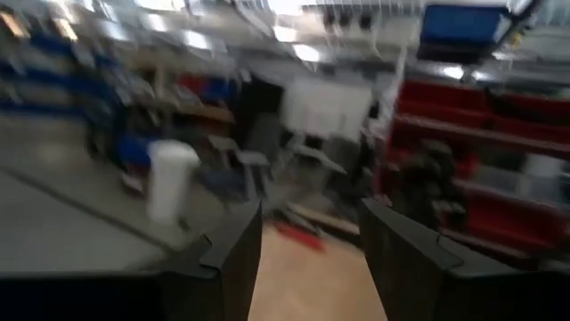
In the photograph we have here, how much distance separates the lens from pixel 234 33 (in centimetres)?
555.7

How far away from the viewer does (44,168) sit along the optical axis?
3270mm

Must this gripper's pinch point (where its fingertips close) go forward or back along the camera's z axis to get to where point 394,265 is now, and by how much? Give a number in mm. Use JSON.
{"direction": "back", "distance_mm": 30}

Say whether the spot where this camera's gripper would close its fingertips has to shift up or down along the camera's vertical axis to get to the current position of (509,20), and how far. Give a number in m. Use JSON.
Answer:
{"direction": "up", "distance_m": 0.826}

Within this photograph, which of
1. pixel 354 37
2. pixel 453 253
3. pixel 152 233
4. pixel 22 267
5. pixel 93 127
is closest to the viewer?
pixel 453 253

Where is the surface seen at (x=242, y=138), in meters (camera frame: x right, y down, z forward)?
(-0.665, -0.368, 4.341)

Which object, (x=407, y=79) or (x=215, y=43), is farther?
(x=215, y=43)

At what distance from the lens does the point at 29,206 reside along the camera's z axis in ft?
7.533

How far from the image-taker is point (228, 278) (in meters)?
0.062

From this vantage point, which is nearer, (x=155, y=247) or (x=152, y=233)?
(x=155, y=247)

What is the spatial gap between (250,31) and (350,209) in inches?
158.62

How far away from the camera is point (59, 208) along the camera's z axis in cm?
238.8

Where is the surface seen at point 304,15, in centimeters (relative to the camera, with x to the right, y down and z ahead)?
(26.8, -230.1, 448.0)

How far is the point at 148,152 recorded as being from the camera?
2.975 meters

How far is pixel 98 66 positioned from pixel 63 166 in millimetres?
2603

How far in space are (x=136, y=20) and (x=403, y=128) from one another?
19.209 ft

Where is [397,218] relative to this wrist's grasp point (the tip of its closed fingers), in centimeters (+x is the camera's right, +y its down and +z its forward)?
(2.3, -0.3, -2.3)

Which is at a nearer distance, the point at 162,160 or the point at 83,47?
the point at 162,160

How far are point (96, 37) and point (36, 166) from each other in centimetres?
348.6

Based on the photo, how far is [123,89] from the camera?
3766mm

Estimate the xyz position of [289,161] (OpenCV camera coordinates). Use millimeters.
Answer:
(57, -26, 5743)

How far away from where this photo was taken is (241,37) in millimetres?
5576

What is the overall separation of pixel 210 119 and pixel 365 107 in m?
2.735

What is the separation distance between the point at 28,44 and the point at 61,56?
41.5cm

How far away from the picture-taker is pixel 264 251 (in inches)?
24.90

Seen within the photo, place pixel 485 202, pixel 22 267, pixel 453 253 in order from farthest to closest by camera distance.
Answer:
pixel 485 202
pixel 22 267
pixel 453 253

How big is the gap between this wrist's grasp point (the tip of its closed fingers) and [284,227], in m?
0.686
